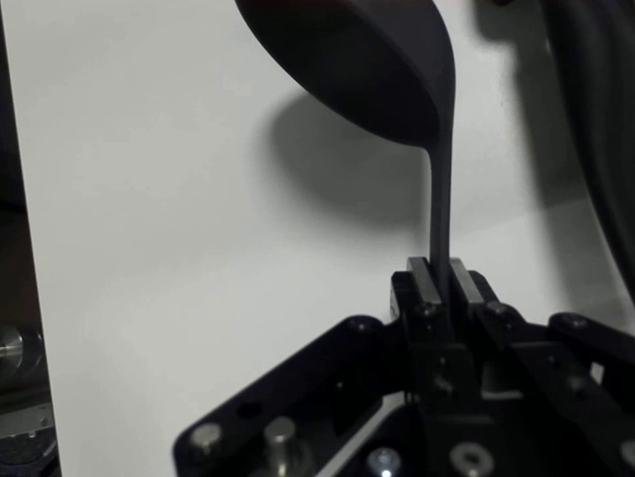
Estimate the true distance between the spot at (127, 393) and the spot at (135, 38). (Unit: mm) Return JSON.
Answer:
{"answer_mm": 182}
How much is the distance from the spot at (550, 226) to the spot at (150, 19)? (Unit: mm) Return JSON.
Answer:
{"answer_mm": 224}
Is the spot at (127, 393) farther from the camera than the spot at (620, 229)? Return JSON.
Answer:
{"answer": true}
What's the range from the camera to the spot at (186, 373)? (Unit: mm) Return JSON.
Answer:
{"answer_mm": 216}
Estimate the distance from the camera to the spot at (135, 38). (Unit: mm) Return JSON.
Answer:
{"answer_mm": 249}
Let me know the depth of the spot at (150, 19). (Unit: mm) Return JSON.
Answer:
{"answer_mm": 247}
